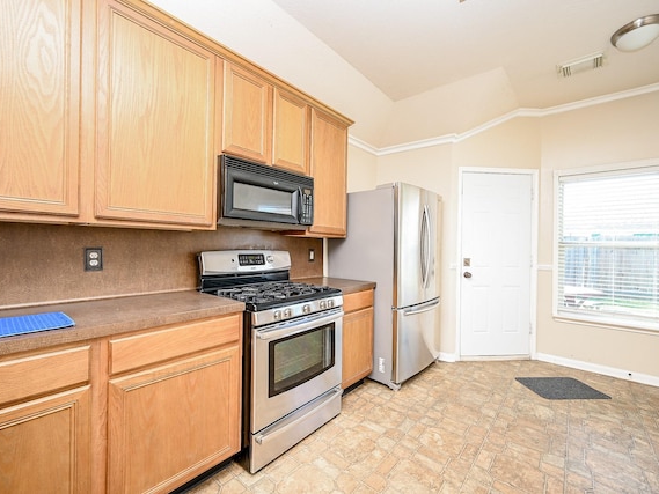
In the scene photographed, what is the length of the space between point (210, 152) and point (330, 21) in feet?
4.28

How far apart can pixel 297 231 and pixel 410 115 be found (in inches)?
76.2

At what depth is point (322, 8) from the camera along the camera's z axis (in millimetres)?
2017

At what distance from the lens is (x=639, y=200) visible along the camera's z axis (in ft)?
9.42

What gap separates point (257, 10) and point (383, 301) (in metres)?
2.32

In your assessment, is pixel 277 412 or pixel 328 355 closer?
pixel 277 412

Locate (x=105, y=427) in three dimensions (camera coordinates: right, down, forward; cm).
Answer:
(-88, 71, 122)

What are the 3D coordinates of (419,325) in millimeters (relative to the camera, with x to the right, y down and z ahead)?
(855, 742, 2850)

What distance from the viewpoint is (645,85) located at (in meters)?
2.80

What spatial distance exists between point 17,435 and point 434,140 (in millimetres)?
3717

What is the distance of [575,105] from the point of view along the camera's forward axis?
3167 mm

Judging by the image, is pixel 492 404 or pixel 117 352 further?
pixel 492 404

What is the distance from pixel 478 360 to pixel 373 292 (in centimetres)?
162

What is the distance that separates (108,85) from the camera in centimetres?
139

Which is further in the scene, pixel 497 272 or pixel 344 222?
pixel 497 272

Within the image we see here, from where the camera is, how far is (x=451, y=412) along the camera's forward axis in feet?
7.46

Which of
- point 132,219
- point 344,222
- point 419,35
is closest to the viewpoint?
point 132,219

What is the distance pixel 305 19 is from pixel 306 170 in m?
1.02

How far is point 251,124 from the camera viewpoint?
1955 millimetres

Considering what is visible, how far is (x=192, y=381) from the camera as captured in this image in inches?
57.7

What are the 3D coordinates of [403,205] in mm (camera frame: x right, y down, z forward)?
(643, -360, 2614)

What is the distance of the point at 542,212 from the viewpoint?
3.32 metres

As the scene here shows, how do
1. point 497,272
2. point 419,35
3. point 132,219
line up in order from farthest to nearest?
point 497,272 → point 419,35 → point 132,219
